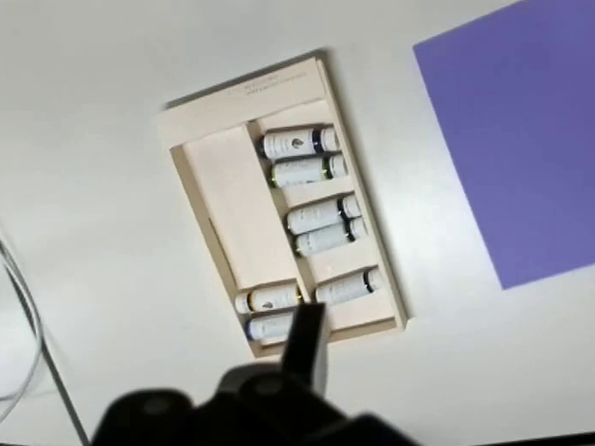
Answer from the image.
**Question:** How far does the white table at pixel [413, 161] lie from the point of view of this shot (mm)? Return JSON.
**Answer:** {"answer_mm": 620}

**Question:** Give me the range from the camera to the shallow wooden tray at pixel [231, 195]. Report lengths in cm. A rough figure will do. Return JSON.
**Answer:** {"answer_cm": 68}

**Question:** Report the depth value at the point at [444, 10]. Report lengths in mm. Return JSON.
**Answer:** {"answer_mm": 576}

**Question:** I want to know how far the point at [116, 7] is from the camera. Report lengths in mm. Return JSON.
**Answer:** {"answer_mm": 670}

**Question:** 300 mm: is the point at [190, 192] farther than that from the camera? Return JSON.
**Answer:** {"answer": true}

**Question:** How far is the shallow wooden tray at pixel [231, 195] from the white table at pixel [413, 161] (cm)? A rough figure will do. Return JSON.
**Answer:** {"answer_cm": 20}

